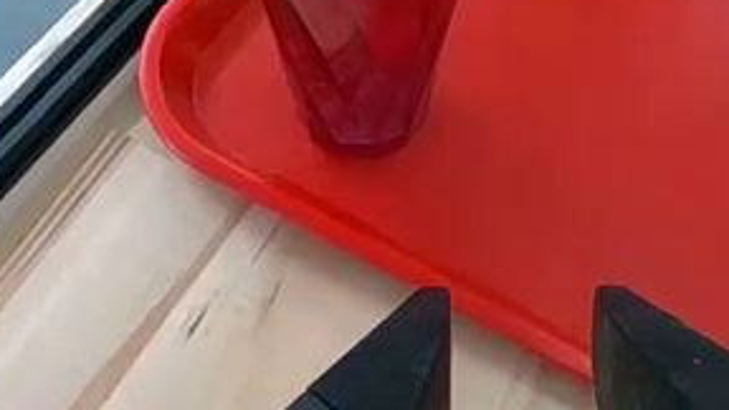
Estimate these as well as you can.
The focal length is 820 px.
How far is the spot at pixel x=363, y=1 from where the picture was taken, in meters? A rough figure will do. 0.28
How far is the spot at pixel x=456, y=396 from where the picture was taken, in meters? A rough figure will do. 0.34
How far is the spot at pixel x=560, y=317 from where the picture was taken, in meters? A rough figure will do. 0.35
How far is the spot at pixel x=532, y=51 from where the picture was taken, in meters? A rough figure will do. 0.42
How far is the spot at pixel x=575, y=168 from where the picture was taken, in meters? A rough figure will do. 0.39
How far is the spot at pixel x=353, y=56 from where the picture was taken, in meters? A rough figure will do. 0.31
